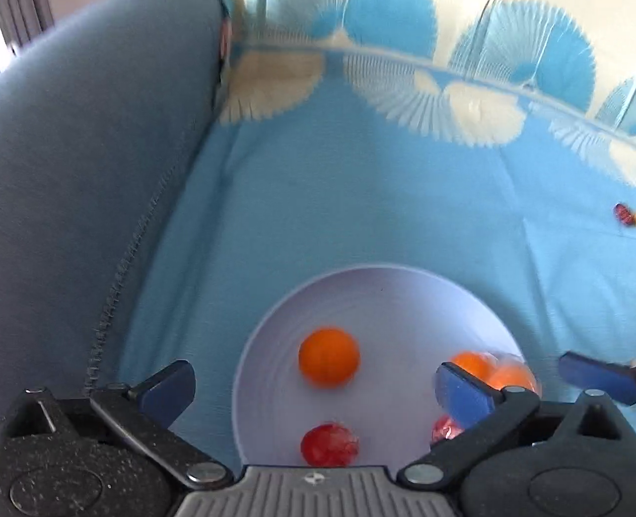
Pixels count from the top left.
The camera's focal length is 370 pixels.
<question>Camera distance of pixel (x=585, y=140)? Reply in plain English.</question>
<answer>Estimated at 44.6 cm.</answer>
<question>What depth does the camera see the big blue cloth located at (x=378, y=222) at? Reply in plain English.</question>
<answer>Approximately 31.5 cm.</answer>
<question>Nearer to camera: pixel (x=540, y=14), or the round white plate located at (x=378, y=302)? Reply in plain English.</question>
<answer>The closer one is the round white plate located at (x=378, y=302).</answer>
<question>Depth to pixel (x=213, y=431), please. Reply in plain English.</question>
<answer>Roughly 19.6 cm from the viewpoint.</answer>
